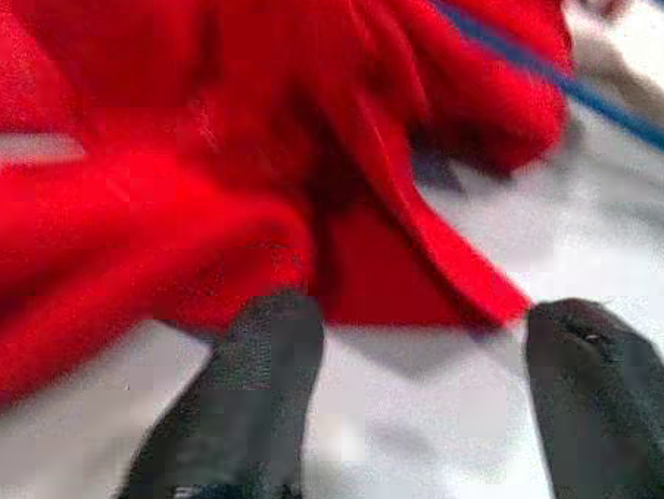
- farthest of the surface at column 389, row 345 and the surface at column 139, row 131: The surface at column 139, row 131.
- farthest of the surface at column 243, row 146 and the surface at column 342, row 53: The surface at column 243, row 146.
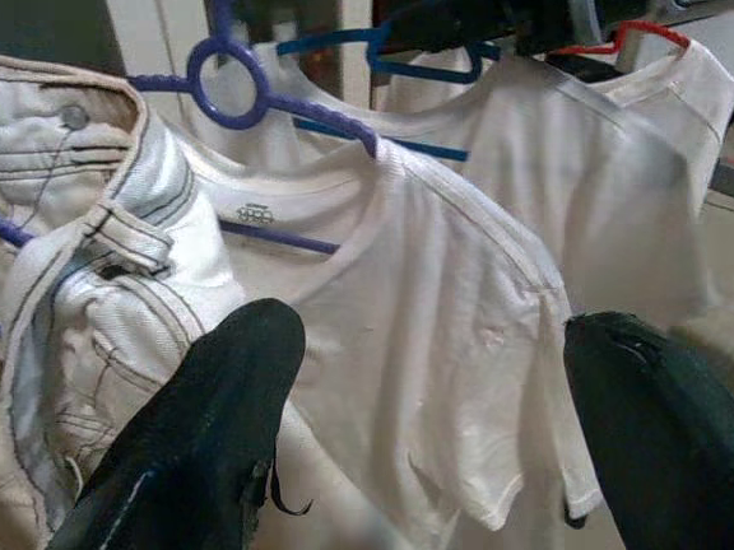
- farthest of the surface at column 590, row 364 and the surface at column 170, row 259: The surface at column 170, row 259.
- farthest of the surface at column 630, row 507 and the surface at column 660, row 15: The surface at column 660, row 15.
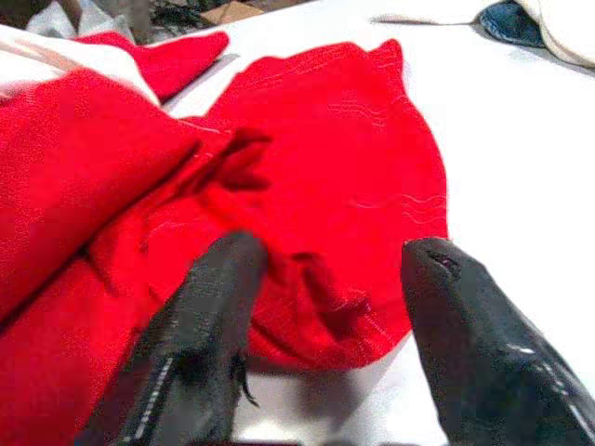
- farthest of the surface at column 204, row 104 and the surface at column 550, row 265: The surface at column 204, row 104.
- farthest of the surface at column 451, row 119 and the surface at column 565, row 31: The surface at column 565, row 31.
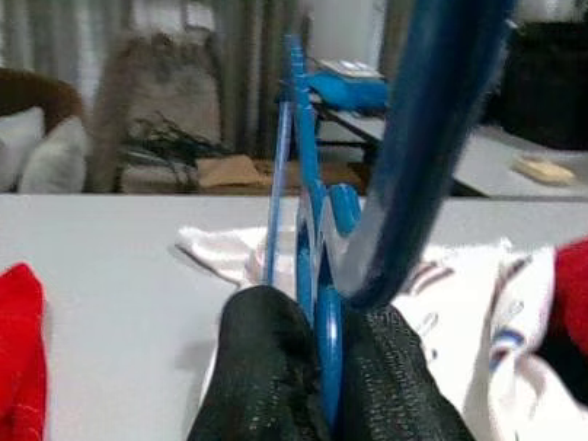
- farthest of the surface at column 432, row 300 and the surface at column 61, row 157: The surface at column 61, row 157.
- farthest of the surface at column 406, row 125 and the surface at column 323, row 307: The surface at column 323, row 307.
